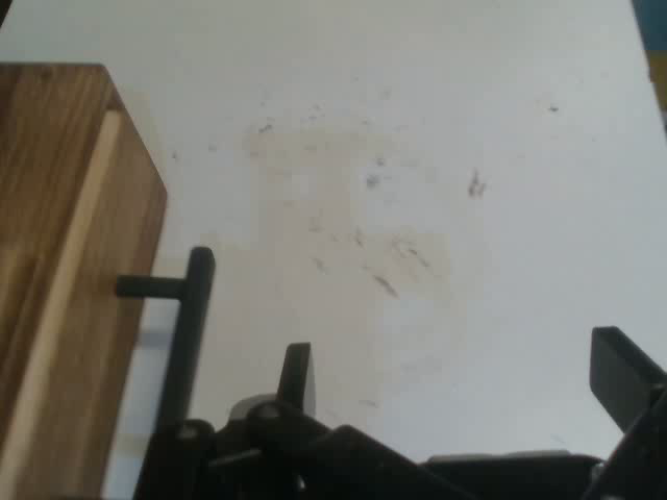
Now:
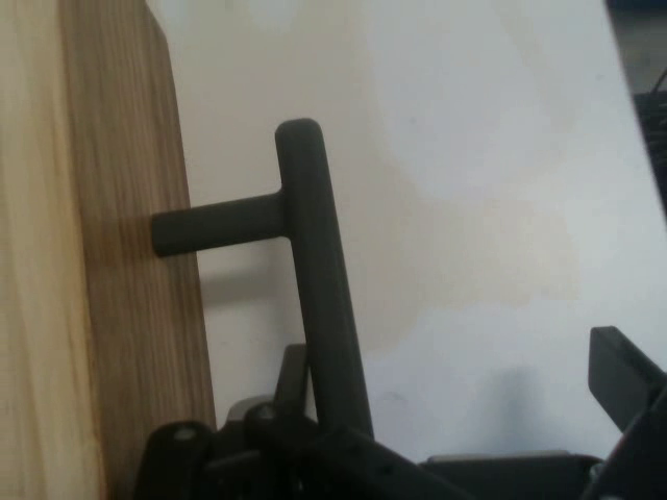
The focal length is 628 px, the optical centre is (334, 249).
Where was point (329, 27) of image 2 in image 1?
[536, 219]
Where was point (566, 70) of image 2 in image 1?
out of view
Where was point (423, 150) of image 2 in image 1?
[585, 297]
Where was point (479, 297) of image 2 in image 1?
hidden
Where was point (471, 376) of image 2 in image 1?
[604, 433]
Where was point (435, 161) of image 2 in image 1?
[592, 305]
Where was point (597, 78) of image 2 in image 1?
out of view
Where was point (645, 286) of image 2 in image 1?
out of view
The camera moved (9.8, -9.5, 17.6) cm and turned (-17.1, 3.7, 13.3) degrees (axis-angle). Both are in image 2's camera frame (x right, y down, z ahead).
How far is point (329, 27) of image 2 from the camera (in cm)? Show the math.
Same point in image 1: (536, 219)
Lens distortion: small
Corrected for the turn = (536, 219) rotated by (17.1, -3.7, -13.3) degrees = (470, -18)
Disparity in x = 470 - 329 = 141 px
Pixels from centre = 470 - 334 = 136 px
Depth = (focal length * move right - pixels from centre * move ahead) / disparity = (628 * 9.8 - 136 * 17.6) / 141 = (6154.4 - 2393.6) / 141 = 3760.8 / 141 = 26.7 cm
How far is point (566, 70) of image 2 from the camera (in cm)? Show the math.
Same point in image 1: out of view, so can't triangulate
Depth ~ 26.4 cm
